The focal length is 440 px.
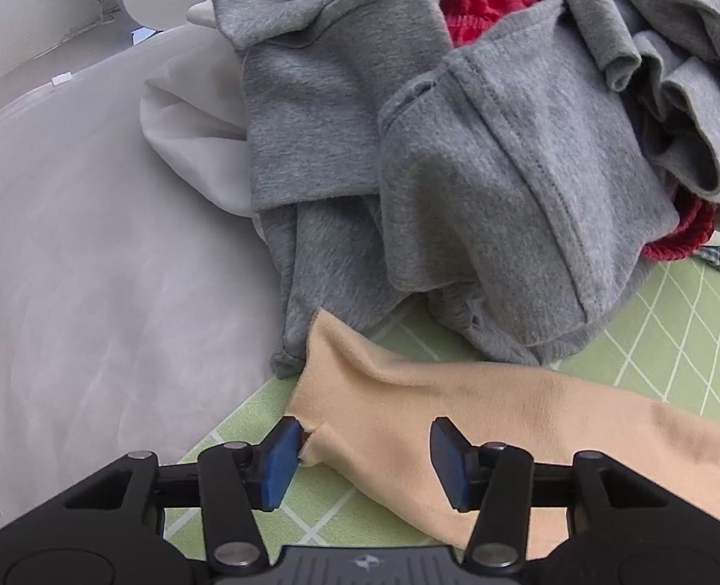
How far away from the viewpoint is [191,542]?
0.14m

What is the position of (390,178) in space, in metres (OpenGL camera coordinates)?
(0.009, 0.035, -0.129)

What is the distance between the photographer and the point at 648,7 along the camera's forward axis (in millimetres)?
125

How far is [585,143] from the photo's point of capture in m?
0.12

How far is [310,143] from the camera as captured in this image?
16.4cm

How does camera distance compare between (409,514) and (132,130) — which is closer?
(409,514)

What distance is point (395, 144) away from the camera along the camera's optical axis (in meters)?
0.12

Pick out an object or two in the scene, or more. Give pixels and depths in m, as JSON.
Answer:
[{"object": "peach-beige soft knit garment", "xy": [483, 425], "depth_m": 0.176}]

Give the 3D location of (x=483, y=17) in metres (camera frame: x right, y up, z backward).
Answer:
(0.046, 0.105, -0.137)

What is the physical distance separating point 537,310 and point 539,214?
0.03 metres

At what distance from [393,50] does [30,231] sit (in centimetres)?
19.8

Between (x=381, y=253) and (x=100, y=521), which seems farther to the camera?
(x=381, y=253)

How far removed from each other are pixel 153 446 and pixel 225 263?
0.09 meters

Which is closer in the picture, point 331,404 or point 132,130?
point 331,404

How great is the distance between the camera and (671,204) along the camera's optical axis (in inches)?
5.63

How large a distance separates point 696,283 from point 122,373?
1.265 feet

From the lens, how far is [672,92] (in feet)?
0.39

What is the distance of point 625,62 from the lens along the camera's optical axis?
116mm
